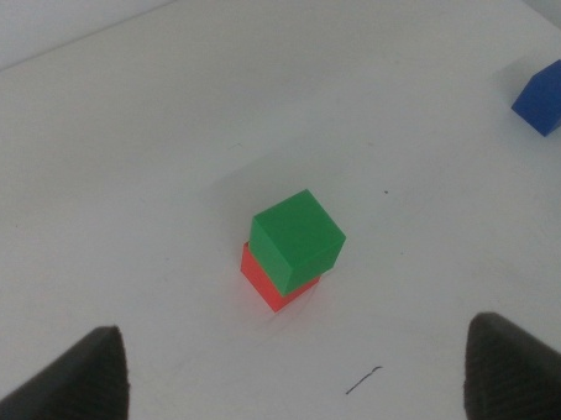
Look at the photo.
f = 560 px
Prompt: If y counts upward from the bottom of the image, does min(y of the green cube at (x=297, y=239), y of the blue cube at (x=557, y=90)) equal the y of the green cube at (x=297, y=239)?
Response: yes

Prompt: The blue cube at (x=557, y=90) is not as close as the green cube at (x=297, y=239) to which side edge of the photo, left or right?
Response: left

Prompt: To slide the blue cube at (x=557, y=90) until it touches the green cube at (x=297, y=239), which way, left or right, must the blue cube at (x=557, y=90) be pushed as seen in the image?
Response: left

